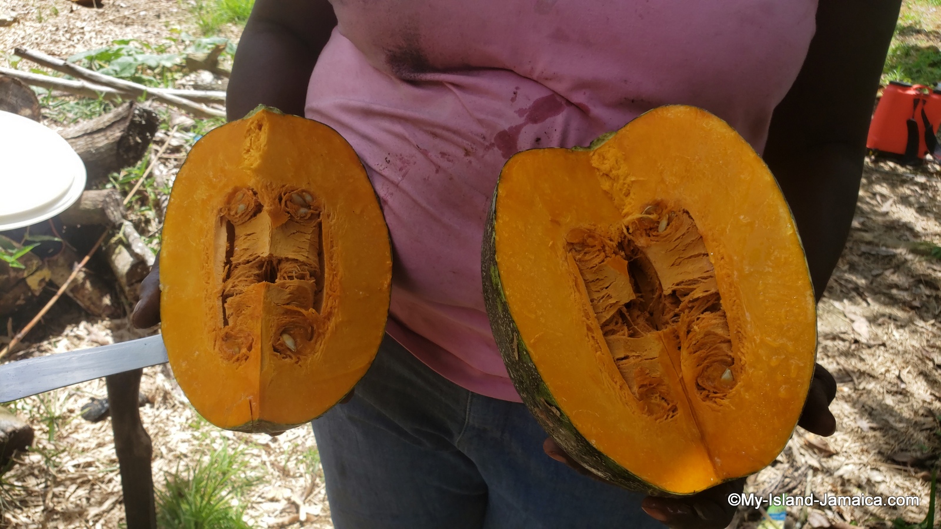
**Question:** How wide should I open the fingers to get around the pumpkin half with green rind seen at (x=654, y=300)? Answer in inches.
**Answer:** 8.4

